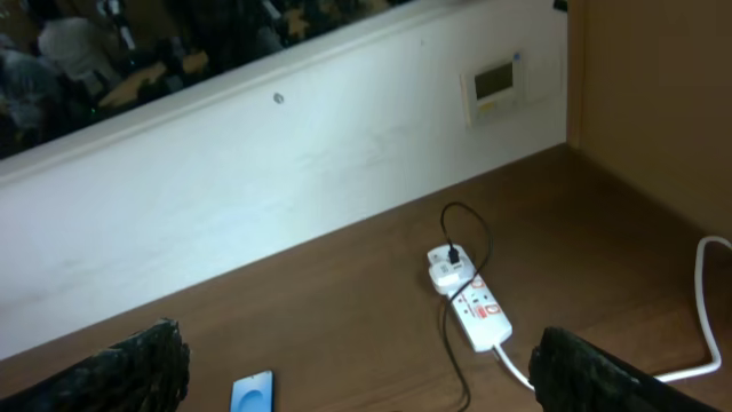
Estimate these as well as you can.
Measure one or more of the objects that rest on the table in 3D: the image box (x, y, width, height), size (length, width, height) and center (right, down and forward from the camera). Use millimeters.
- white power strip: [428, 245, 84, 107], [195, 77, 59], [160, 138, 610] mm

